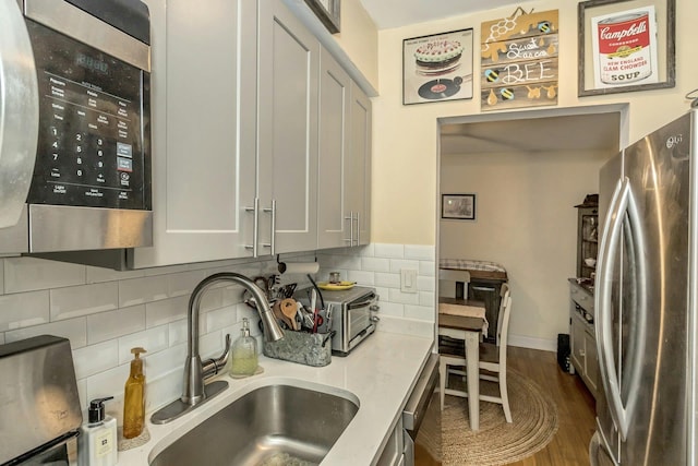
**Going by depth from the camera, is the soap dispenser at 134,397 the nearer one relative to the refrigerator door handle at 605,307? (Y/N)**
Y

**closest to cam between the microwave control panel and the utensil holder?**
the microwave control panel

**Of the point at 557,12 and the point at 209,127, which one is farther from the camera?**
the point at 557,12

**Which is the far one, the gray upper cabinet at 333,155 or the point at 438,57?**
the point at 438,57

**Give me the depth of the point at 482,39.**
about 5.9ft

